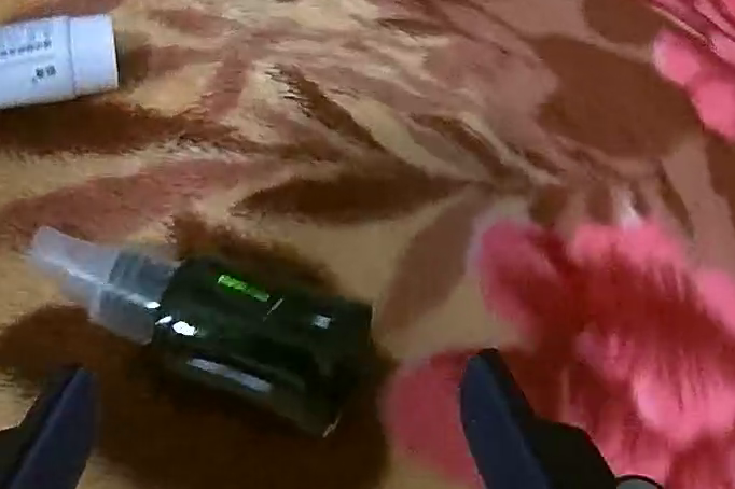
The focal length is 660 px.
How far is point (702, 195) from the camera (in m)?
0.259
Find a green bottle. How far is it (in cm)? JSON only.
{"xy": [285, 349], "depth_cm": 15.0}
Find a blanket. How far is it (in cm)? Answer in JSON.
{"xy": [434, 72], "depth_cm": 24.7}
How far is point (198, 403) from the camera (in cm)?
16.0
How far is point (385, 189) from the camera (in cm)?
20.5
